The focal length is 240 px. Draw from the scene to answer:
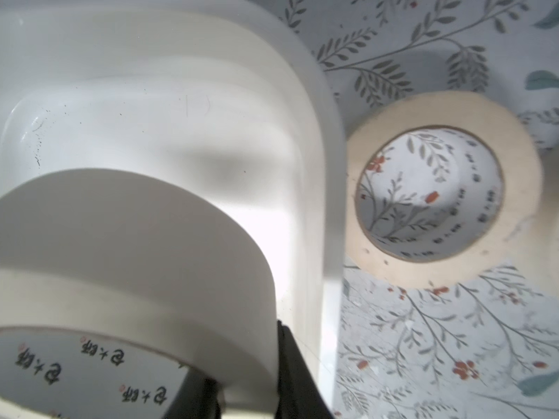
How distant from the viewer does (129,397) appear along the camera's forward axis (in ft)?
0.313

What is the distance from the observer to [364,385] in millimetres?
232

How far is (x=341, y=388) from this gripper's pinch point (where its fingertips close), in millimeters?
191

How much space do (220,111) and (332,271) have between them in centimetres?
14.4

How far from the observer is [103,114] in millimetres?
193

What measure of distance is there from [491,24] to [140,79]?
25.0 cm

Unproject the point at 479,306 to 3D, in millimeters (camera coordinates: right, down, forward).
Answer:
(155, 71, 206)

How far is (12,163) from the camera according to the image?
211mm

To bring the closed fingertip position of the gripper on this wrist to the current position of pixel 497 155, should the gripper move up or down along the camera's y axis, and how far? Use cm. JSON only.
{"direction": "up", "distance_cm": 7.8}

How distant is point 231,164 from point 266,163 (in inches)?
1.16

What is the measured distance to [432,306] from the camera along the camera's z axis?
8.25 inches

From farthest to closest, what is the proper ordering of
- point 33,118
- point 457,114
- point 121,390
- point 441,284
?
1. point 33,118
2. point 441,284
3. point 457,114
4. point 121,390

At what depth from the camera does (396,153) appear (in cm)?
18.6

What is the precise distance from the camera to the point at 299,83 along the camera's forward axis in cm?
10.4

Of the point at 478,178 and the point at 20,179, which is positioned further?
the point at 20,179

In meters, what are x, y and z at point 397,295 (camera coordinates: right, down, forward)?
(0.097, 0.067, 0.210)

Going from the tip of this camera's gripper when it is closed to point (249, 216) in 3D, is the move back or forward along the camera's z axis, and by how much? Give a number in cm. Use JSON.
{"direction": "forward", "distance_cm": 11.0}

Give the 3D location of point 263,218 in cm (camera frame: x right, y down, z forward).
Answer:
(-1.5, 0.7, 20.4)

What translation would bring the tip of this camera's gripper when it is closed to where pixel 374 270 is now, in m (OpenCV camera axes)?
(0.075, -0.011, 0.075)

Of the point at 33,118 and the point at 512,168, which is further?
the point at 33,118

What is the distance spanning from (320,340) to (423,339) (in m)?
0.142

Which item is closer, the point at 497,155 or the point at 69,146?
the point at 497,155

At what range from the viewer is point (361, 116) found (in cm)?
18.2

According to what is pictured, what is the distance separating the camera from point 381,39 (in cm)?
17.1

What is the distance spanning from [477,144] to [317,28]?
0.411 feet

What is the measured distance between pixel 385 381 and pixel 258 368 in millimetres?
218

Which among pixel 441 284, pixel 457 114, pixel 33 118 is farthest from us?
pixel 33 118
